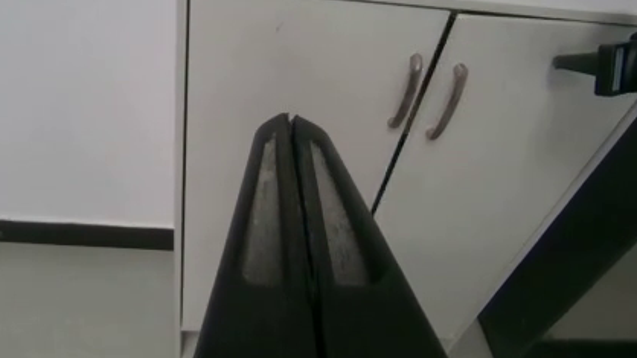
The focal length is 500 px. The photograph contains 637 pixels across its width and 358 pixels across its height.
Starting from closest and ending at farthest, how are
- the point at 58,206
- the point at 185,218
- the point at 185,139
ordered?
the point at 185,139 < the point at 185,218 < the point at 58,206

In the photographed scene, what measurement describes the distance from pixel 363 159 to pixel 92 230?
0.765 metres

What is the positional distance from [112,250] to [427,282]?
738 mm

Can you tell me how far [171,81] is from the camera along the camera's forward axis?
34.59 inches

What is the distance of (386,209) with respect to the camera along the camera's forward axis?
74.5 cm

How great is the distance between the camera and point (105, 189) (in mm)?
1052

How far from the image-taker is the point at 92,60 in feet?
2.700

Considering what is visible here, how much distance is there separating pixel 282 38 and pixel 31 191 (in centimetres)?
80.7

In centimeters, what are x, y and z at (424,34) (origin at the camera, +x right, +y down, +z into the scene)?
(11.1, -15.6, 54.3)

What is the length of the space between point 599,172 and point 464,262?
29.1 cm

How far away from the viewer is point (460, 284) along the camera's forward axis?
3.025ft

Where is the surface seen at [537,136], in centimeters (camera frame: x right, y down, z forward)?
(27.9, -5.7, 68.3)

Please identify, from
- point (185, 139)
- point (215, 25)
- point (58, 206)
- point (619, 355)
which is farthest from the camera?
point (619, 355)

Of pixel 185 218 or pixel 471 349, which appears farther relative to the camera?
pixel 471 349

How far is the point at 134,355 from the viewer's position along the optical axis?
1039 mm

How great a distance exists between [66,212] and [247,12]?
2.721 feet

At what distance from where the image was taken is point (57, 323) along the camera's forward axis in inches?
40.71

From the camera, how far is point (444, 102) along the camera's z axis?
61.8cm

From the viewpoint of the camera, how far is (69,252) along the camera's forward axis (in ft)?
3.745

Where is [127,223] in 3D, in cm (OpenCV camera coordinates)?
(-45.5, 10.6, 113.8)

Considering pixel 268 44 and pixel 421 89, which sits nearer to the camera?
pixel 268 44

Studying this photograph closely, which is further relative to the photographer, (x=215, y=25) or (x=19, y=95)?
(x=19, y=95)

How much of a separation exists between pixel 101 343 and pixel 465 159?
2.749 ft
